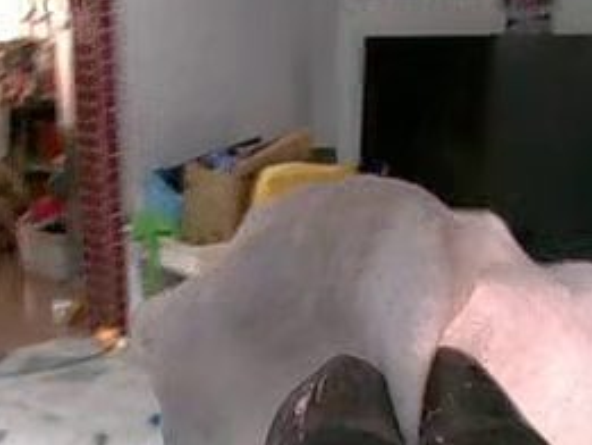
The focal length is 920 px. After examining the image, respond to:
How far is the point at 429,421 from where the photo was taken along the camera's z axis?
0.258 ft

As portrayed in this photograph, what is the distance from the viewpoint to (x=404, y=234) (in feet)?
0.356

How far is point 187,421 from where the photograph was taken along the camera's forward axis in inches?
5.13

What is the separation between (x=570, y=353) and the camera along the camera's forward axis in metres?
0.119

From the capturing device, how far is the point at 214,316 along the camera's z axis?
0.426 ft

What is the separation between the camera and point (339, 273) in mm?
110

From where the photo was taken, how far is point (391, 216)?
11.2 cm

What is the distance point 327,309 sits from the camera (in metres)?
0.109

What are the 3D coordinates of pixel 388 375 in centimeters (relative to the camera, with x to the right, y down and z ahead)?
(0.9, 1.5, 9.0)

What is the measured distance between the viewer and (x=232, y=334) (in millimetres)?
126
